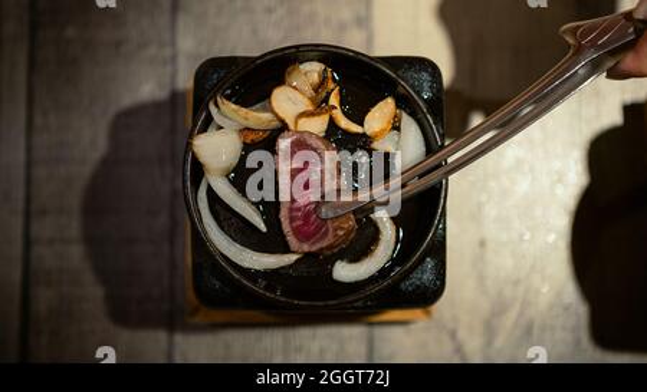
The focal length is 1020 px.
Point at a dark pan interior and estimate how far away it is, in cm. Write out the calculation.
Position in the image: (317, 267)
Endpoints: (317, 305), (319, 46)
Apparent size = sqrt((319 - 317)^2 + (305 - 46)^2) = 259 px
Real size ≈ 14.2 cm
Depth = focal length * real size / apparent size = 1020 * 14.2 / 259 = 55.9 cm
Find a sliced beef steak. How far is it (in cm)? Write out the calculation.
Position in the image: (309, 196)
Endpoints: (296, 132), (321, 253)
Apparent size = sqrt((321 - 296)^2 + (253 - 132)^2) = 124 px
Real size ≈ 6.6 cm
Depth = focal length * real size / apparent size = 1020 * 6.6 / 124 = 54.3 cm
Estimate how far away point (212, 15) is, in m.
0.654
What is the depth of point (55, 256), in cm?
65.4
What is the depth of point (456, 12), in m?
0.652
